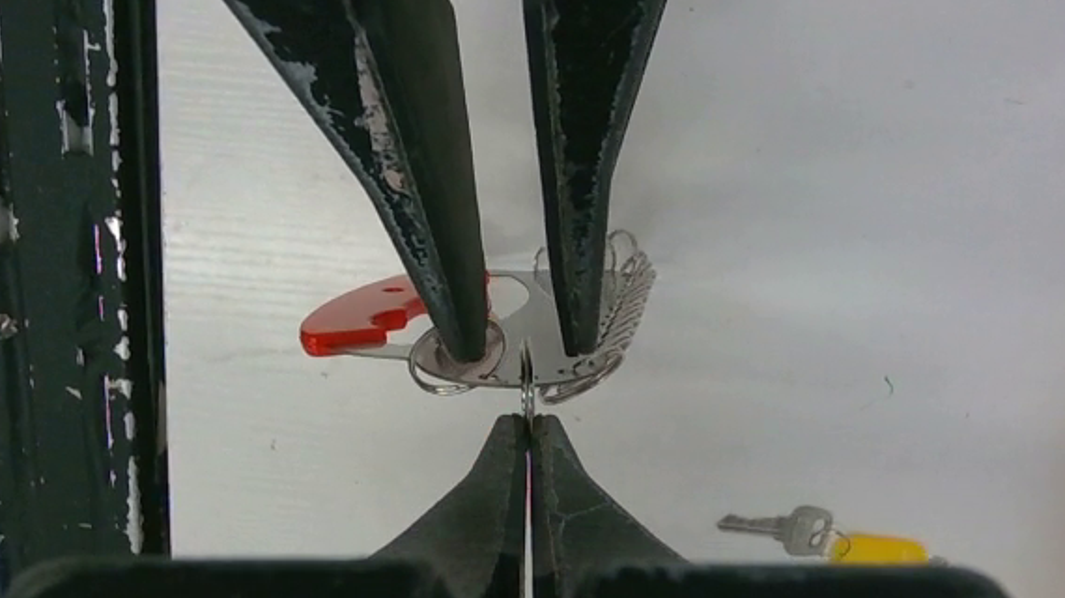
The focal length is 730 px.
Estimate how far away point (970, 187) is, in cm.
29.1
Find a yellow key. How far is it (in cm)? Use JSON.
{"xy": [852, 548], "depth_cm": 33.8}
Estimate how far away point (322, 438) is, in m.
0.309
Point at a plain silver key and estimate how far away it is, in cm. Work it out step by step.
Pixel: (798, 531)
Edge pixels: (729, 531), (828, 531)
Size in the image = 828 − 729 = 99 px
Physical size ≈ 4.7 cm
Depth = focal length × physical size / size in the image = 730 × 4.7 / 99 = 34.7 cm
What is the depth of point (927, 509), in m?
0.336
